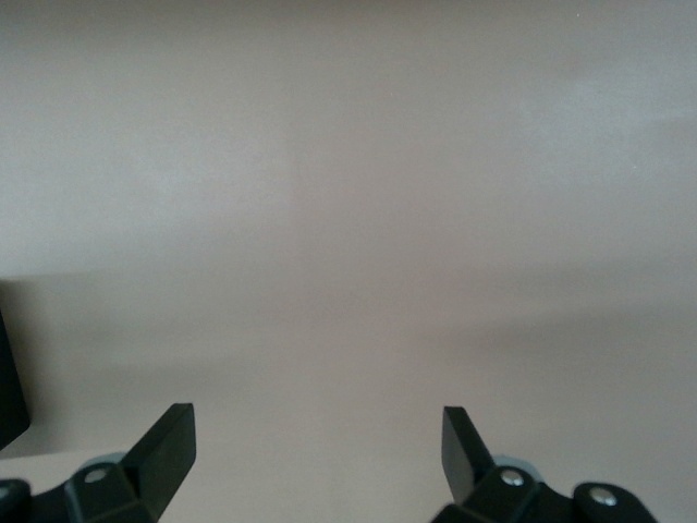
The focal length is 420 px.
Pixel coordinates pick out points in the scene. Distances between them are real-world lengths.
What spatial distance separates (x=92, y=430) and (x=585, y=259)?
0.699m

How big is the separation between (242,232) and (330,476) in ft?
1.154

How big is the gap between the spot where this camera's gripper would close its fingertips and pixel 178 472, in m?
0.054

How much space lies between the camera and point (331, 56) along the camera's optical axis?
509 mm

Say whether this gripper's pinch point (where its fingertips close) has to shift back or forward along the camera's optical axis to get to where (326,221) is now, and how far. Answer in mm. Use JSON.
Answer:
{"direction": "forward", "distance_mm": 371}

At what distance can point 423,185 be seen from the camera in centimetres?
52.4

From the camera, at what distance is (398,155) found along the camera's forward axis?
20.50 inches

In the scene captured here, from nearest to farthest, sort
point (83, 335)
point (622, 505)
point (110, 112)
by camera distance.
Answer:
point (622, 505) → point (110, 112) → point (83, 335)

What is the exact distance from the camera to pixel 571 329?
538 mm

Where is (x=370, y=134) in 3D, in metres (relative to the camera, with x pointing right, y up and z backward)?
(0.024, 0.158, -0.519)

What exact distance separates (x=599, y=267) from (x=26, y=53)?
766mm

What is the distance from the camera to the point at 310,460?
573 mm

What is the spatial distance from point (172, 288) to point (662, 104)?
25.58 inches

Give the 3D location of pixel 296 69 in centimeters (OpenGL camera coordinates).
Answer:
(-6.7, 23.7, -51.3)

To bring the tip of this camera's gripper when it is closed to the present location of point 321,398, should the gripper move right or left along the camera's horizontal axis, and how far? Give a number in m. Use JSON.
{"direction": "left", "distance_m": 0.029}

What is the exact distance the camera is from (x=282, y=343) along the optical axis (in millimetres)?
556

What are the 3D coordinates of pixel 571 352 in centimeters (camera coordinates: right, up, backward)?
(28.4, -11.5, -54.1)

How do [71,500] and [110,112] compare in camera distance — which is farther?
[110,112]

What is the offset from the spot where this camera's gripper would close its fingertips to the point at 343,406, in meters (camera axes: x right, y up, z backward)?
(0.001, -0.132, -0.399)

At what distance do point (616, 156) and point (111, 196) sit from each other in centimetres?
63.7

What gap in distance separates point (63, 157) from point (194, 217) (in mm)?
185

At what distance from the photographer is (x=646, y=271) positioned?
525 millimetres

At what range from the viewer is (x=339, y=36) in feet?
1.661

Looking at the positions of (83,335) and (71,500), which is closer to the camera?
(71,500)

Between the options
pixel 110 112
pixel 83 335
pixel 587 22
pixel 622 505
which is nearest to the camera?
pixel 622 505

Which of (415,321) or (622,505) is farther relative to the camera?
(415,321)

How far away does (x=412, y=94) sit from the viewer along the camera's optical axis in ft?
1.677
